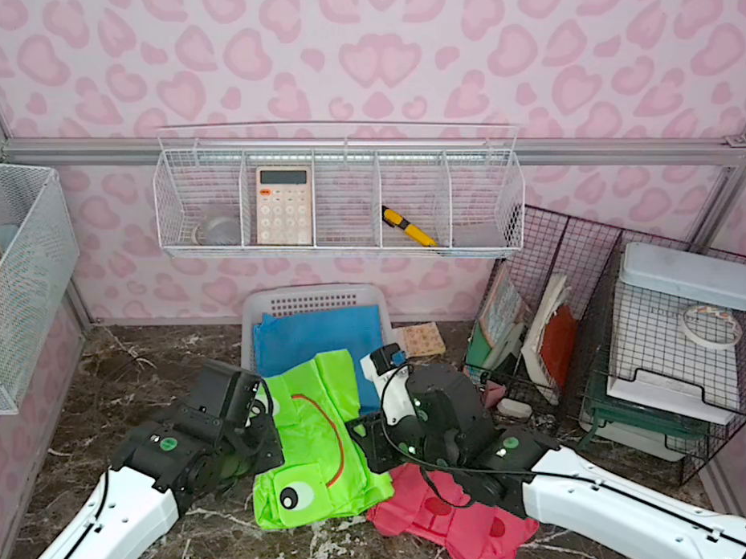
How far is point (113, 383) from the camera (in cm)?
113.9
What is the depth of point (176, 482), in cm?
52.2
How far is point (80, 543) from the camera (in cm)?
47.2
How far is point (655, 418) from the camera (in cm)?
94.4
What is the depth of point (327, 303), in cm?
115.7
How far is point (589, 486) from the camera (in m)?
0.539
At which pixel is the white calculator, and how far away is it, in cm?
(283, 211), 95.9 cm
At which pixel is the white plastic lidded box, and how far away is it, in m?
(667, 344), 0.907 m
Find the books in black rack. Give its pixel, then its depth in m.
(550, 348), 1.076 m
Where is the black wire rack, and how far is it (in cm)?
(651, 352), 89.8 cm
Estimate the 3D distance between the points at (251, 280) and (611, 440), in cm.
73.0
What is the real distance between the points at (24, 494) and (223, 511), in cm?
36.6
